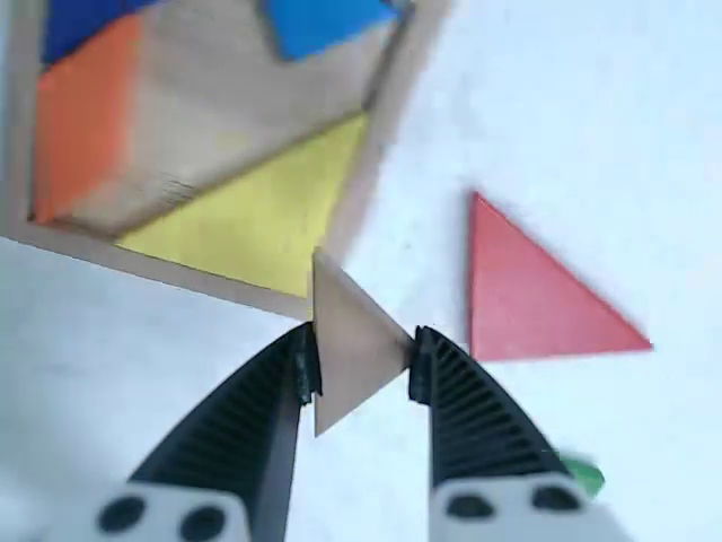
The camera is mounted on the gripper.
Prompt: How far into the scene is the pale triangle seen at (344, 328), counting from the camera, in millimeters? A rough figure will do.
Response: Around 127 millimetres

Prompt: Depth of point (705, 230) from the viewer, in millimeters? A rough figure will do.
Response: Around 180 millimetres

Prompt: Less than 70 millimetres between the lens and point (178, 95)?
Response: Nope

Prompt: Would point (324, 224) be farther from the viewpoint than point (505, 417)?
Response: Yep

